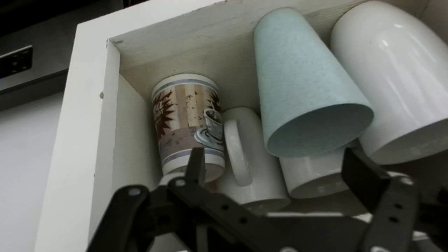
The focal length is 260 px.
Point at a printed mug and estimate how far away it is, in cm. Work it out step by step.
Pixel: (188, 122)
Edge pixels: (155, 132), (222, 125)
Size in pixels = sqrt((222 - 155)^2 + (132 - 125)^2) = 67 px
Physical size ≈ 7.5 cm
Distance from the camera = focal length * physical size / size in pixels = 260 * 7.5 / 67 = 29.1 cm
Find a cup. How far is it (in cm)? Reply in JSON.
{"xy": [304, 76], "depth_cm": 19.7}
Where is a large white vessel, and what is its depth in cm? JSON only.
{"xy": [392, 69], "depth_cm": 20.9}
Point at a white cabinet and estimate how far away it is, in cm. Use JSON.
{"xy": [87, 87], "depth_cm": 22.3}
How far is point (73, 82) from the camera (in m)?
0.229
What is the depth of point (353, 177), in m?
0.147
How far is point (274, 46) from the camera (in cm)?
22.6
